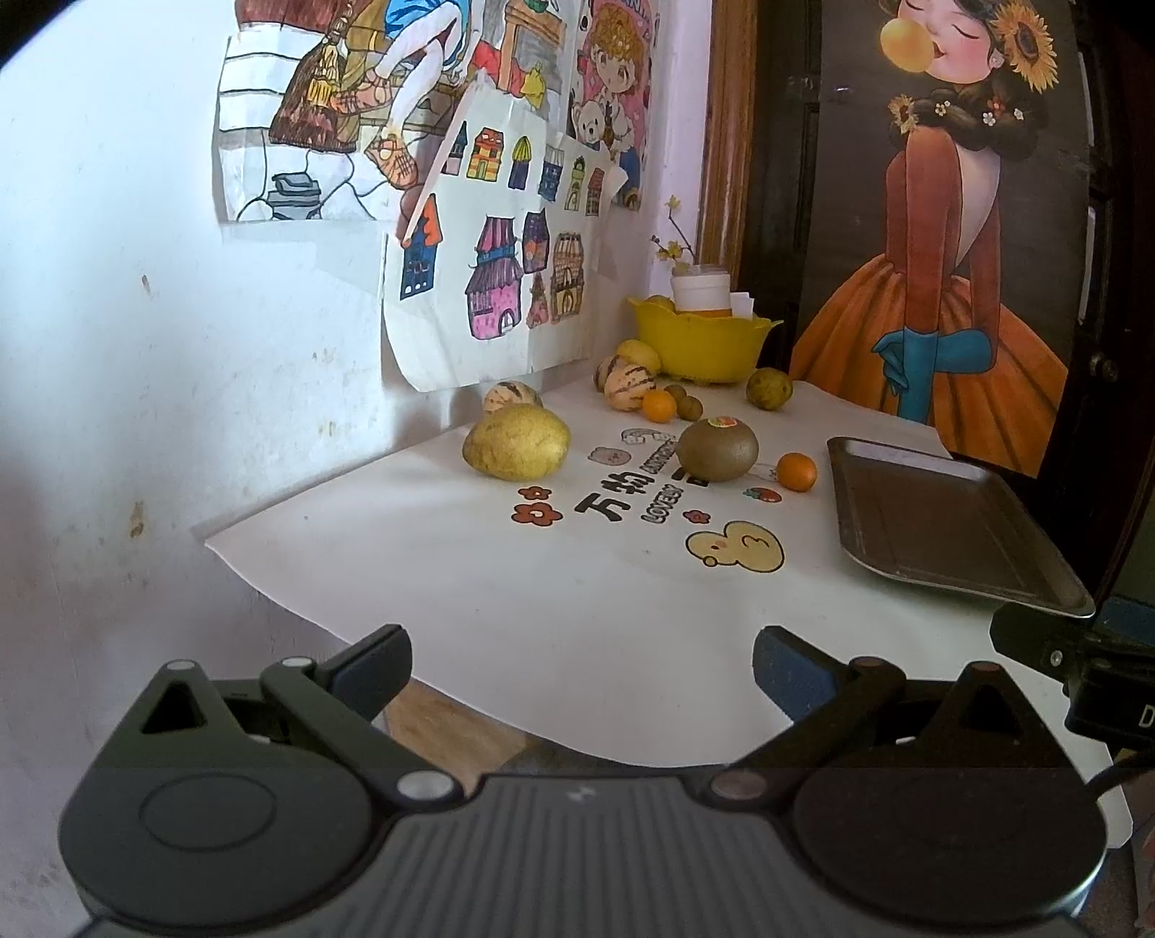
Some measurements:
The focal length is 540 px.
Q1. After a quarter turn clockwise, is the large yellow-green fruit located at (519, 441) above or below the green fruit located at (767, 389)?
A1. above

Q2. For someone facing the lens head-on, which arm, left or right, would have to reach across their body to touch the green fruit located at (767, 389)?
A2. right

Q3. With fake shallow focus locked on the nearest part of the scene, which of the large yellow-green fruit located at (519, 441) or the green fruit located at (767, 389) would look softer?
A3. the green fruit

